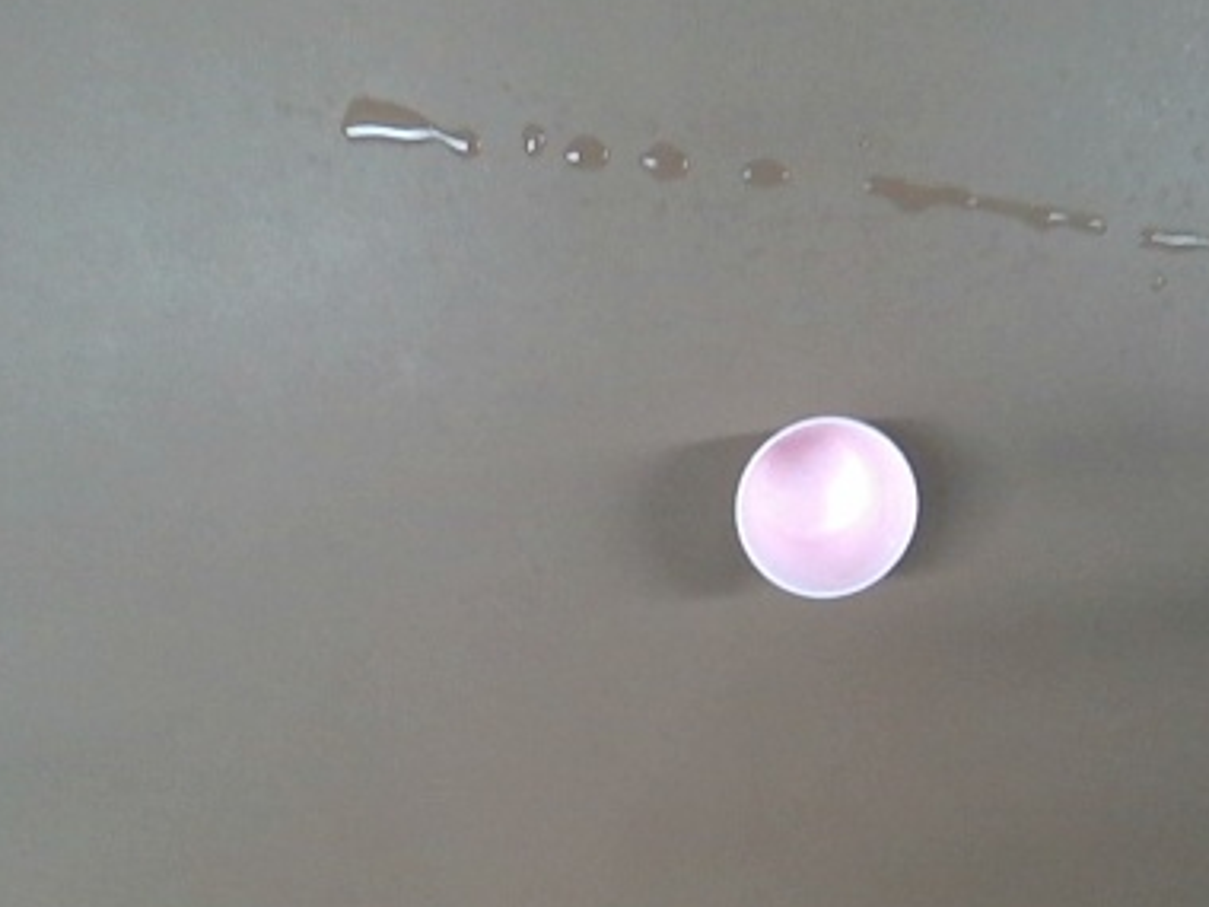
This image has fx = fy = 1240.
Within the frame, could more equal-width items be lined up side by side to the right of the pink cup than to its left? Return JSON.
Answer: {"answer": "no"}
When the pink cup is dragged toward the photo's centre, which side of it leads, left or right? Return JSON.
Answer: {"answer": "left"}
